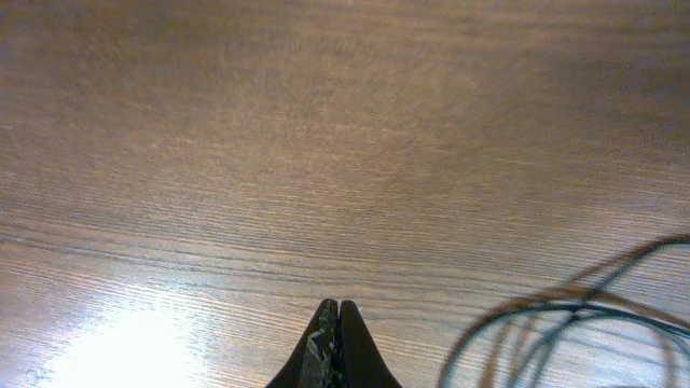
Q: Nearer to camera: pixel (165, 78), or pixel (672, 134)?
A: pixel (672, 134)
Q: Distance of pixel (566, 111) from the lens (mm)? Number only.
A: 197
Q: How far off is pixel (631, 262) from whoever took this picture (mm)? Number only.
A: 198
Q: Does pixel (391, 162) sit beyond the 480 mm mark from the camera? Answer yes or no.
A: No.
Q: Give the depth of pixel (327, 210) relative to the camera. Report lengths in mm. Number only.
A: 219
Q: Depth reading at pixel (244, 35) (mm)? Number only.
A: 220
